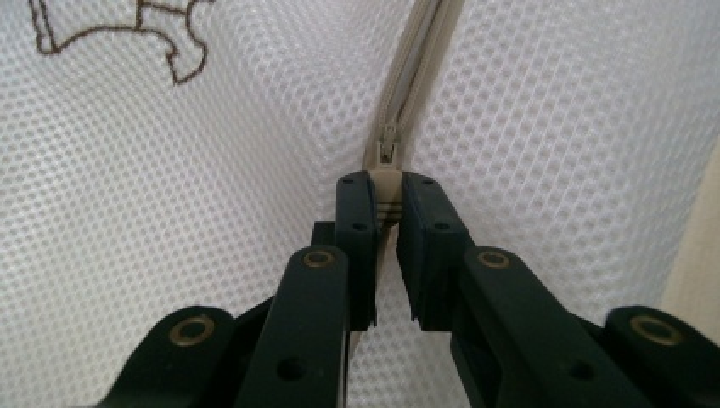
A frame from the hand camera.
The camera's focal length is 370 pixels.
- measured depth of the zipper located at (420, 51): 11 cm
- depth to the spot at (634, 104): 12 cm
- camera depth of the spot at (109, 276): 14 cm
